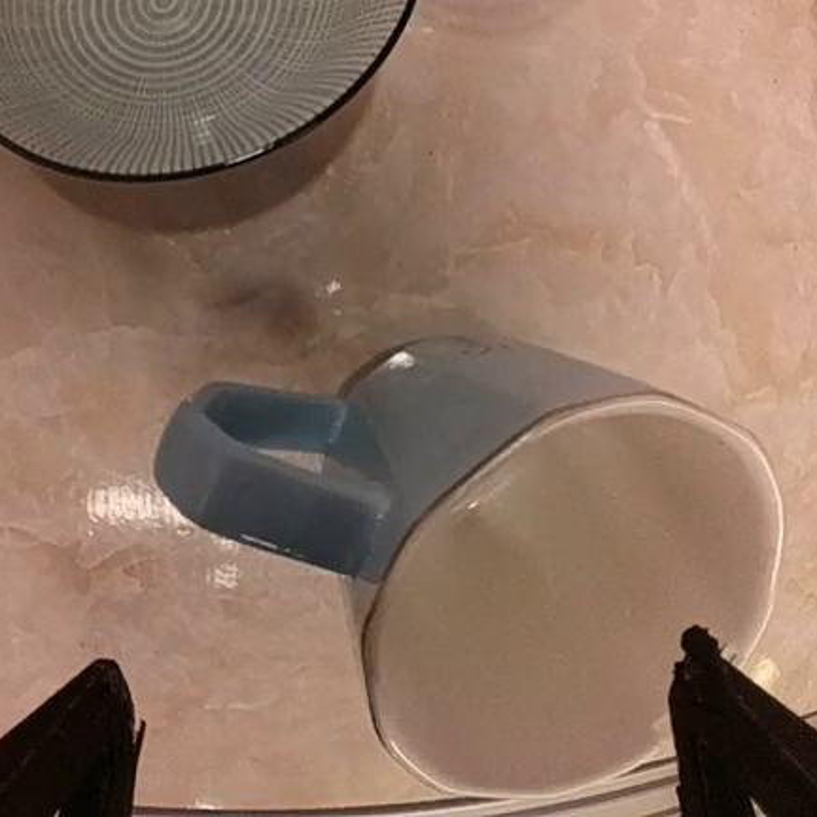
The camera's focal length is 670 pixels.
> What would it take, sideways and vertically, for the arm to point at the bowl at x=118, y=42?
72 millimeters to the left, then 96 millimeters up.
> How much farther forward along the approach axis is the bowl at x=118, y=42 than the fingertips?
111 millimeters.
